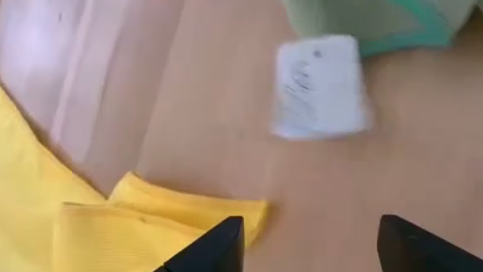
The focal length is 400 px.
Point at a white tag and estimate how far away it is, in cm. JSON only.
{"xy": [322, 111], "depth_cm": 16.5}
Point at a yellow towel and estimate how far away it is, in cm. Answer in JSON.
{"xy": [10, 246], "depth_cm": 28.7}
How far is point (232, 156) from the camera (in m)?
0.21
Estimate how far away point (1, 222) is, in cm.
29.6
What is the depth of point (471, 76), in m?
0.16
